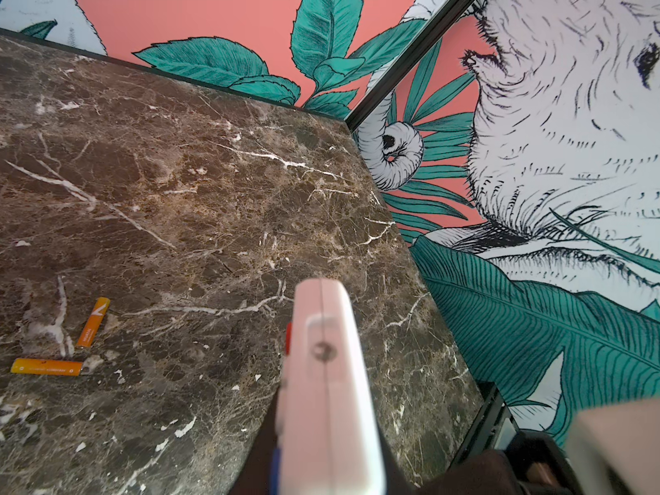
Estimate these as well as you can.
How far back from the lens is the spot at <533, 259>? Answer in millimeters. The spot at <533, 259> sits about 590 millimeters away.
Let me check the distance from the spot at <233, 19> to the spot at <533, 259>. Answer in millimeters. That's roughly 706 millimeters.
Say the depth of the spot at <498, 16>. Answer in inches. 22.5 inches.
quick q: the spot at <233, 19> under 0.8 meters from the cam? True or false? true
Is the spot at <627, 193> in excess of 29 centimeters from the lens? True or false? true
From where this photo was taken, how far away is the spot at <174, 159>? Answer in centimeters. Around 37.9 centimeters.
